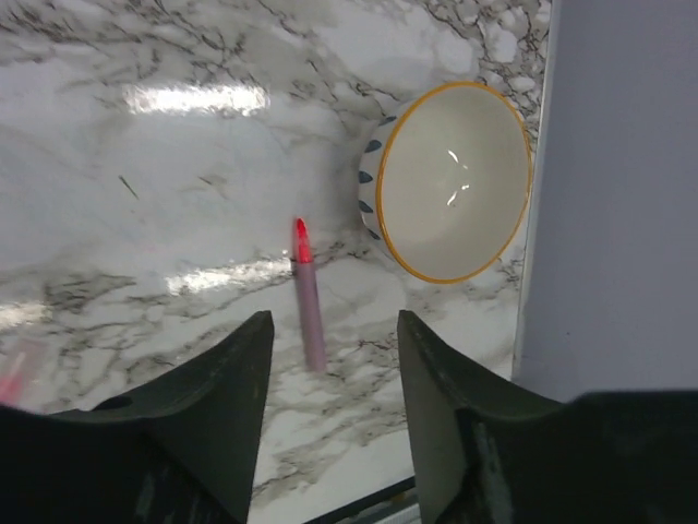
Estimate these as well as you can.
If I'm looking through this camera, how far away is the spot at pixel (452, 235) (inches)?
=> 10.8 inches
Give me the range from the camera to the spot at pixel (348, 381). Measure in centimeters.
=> 30.7 centimeters
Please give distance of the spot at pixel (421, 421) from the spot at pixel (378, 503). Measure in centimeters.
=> 30.1 centimeters
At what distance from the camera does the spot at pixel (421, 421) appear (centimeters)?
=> 10.1 centimeters
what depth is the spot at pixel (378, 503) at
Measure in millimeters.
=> 355 millimeters
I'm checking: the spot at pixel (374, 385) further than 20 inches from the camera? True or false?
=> false
